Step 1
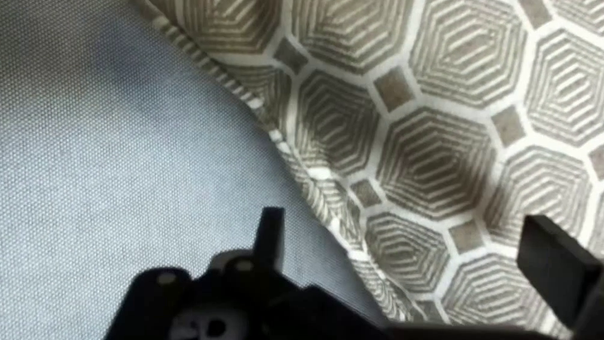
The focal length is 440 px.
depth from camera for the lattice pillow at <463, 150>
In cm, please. Roughly 17.1 centimetres.
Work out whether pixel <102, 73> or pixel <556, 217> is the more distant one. Pixel <102, 73>.
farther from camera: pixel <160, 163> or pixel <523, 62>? Pixel <160, 163>.
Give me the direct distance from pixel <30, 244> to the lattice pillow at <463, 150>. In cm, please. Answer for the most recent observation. Roughly 18.6 centimetres.
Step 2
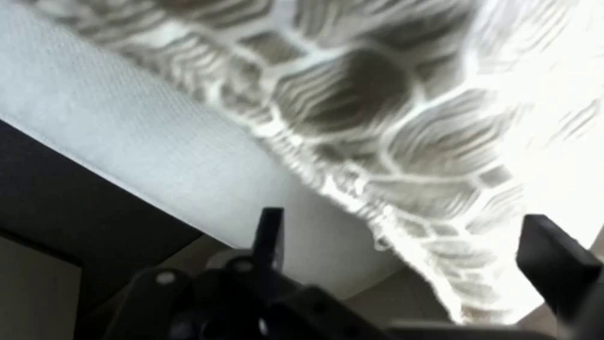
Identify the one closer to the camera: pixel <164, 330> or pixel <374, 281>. Pixel <164, 330>.
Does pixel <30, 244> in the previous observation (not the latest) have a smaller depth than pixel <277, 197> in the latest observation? Yes.
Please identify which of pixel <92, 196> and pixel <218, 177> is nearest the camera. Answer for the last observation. Pixel <218, 177>.
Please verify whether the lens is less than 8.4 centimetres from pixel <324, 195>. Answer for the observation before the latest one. No.
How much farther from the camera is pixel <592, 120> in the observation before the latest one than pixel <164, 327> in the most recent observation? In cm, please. 8.7 centimetres.
